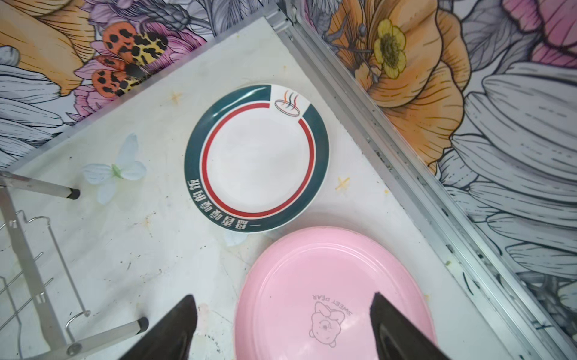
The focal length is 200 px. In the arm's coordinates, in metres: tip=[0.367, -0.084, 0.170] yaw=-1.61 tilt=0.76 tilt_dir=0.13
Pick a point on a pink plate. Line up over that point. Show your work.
Pink plate: pixel (315, 279)
Spot straight below the gripper: (305, 271)
Error right in the image ≈ 0.012 m
Error up in the image ≈ -0.008 m
Image right, in the arm's axes = (cos(yaw), sin(yaw)) = (cos(-1.61), sin(-1.61)) = (-0.039, -0.999)
Image up, in the arm's axes = (-sin(yaw), cos(yaw)) = (0.999, -0.039)
Move = error right × image right + error up × image up = 0.012 × (-0.039, -0.999) + (-0.008) × (0.999, -0.039) = (-0.008, -0.012) m
Target = tip + move = (0.367, -0.084) + (-0.008, -0.012) = (0.359, -0.096) m
Distance to move = √((-0.008)² + (-0.012)²) = 0.014 m
Lined up to begin with (within 0.02 m)? 0.014 < 0.02, so yes
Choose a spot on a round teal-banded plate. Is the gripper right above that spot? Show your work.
Round teal-banded plate: pixel (257, 154)
Spot straight below the gripper: (305, 271)
Error right in the image ≈ -0.066 m
Error up in the image ≈ 0.148 m
Image right, in the arm's axes = (cos(yaw), sin(yaw)) = (cos(-1.61), sin(-1.61)) = (-0.039, -0.999)
Image up, in the arm's axes = (-sin(yaw), cos(yaw)) = (0.999, -0.039)
Move = error right × image right + error up × image up = -0.066 × (-0.039, -0.999) + 0.148 × (0.999, -0.039) = (0.150, 0.060) m
Target = tip + move = (0.367, -0.084) + (0.150, 0.060) = (0.517, -0.024) m
Distance to move = √(0.150² + 0.060²) = 0.162 m
Lined up (within 0.02 m)? 0.162 ≥ 0.02, so no
